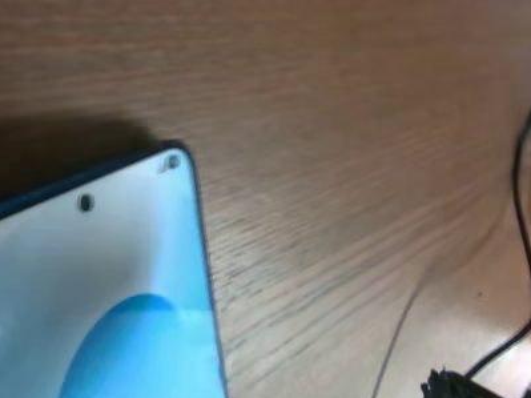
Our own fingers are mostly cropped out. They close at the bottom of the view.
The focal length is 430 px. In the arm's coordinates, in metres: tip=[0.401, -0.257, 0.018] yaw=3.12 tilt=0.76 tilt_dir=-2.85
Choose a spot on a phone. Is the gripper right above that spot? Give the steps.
Phone: pixel (36, 326)
Spot straight below the gripper: (170, 353)
Gap right in the image ≈ -0.032 m
Gap up in the image ≈ 0.018 m
Image right, in the arm's axes = (cos(yaw), sin(yaw)) = (cos(3.12), sin(3.12)) = (-1.000, 0.022)
Image up, in the arm's axes = (-sin(yaw), cos(yaw)) = (-0.022, -1.000)
Move = gap right × image right + gap up × image up = -0.032 × (-1.000, 0.022) + 0.018 × (-0.022, -1.000) = (0.032, -0.019) m
Target = tip + move = (0.401, -0.257) + (0.032, -0.019) = (0.433, -0.276) m
Distance to move = √(0.032² + (-0.019)²) = 0.037 m
Lined up (within 0.02 m)? 0.037 ≥ 0.02, so no
